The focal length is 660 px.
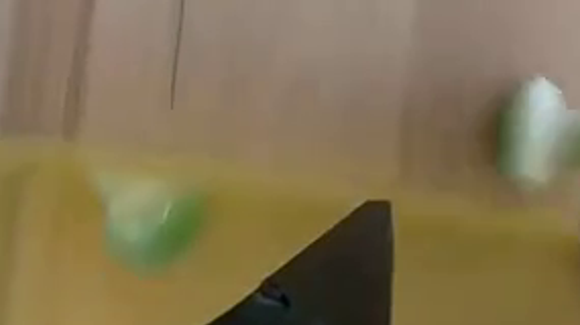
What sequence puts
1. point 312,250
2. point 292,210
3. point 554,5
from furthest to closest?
point 292,210 > point 554,5 > point 312,250

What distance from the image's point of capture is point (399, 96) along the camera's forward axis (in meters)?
0.195

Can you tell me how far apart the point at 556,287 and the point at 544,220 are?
0.066 feet

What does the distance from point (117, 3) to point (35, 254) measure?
0.082 m

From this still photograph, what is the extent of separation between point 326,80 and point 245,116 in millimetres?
27

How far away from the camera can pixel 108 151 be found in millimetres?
220

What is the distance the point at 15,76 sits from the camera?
0.741ft

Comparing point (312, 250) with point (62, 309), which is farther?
point (62, 309)

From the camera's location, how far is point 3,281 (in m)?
0.231

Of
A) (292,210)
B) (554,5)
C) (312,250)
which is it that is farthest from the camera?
(292,210)

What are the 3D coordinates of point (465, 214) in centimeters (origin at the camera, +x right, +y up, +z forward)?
(5.2, -1.6, 19.3)

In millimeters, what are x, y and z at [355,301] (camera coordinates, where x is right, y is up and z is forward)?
(7, -15, 74)

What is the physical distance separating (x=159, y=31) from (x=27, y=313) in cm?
9.7

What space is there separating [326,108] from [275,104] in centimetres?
1.6

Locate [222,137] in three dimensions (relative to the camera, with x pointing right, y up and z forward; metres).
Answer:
(-0.019, 0.008, 0.210)

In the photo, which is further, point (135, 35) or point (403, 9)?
point (135, 35)

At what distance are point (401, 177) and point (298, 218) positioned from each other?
34mm

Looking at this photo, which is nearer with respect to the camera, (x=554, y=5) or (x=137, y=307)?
(x=554, y=5)

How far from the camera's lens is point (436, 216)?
0.195 meters

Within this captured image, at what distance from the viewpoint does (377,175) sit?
199mm

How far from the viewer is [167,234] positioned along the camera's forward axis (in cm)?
19.2

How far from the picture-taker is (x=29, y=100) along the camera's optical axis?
0.225m

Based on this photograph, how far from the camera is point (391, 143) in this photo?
0.646ft
